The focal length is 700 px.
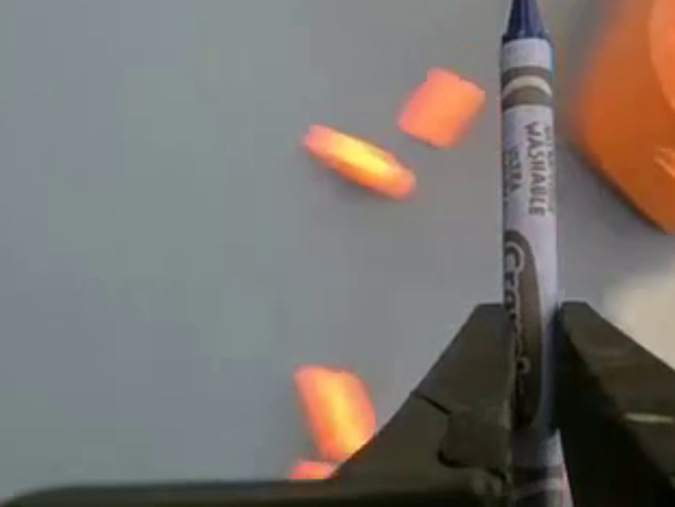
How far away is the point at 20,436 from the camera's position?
0.172 m

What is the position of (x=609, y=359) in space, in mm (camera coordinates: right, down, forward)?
(32, 12, 79)

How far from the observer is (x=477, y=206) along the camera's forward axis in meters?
0.240

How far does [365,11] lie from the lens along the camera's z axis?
0.761ft

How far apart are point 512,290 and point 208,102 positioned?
5.13 inches

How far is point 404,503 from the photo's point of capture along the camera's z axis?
0.036m

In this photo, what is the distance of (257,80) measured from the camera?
212mm

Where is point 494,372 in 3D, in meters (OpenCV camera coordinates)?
(0.018, 0.013, 0.078)

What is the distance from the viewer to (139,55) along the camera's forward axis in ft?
0.649

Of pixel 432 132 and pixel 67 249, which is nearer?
pixel 67 249

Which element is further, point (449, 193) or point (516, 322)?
point (449, 193)

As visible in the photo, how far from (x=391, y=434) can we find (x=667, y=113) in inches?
7.55

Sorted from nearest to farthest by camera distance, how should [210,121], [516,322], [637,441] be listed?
[637,441] → [516,322] → [210,121]

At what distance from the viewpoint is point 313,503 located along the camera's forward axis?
36mm

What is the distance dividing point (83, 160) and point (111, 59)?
0.094 feet

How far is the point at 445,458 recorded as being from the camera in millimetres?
61

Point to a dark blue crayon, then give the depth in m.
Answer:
(522,165), 0.100 m

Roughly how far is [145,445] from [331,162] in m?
0.093
